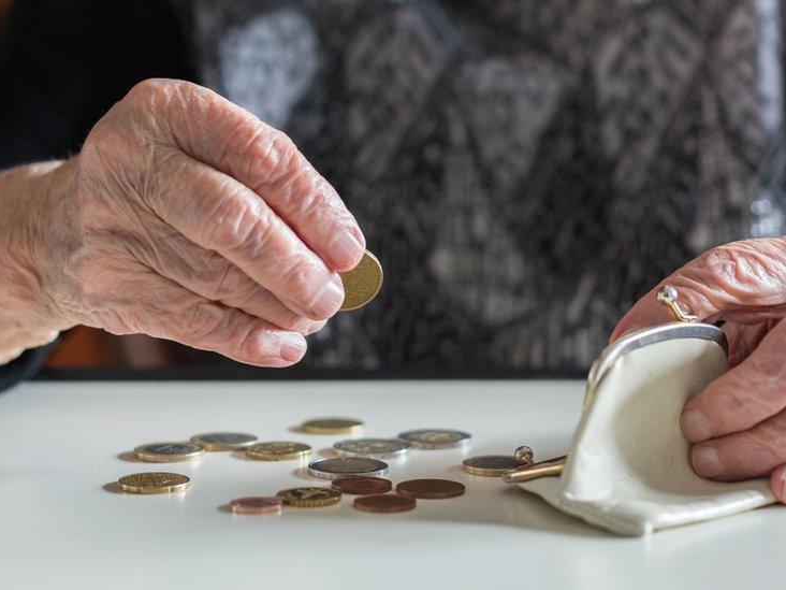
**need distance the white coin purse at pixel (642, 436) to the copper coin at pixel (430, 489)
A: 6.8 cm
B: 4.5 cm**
A: 6.8 cm

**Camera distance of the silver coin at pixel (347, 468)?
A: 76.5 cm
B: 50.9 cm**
B: 50.9 cm

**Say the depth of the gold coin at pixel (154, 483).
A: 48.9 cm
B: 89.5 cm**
A: 48.9 cm

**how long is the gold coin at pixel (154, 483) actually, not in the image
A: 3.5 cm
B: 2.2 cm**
B: 2.2 cm

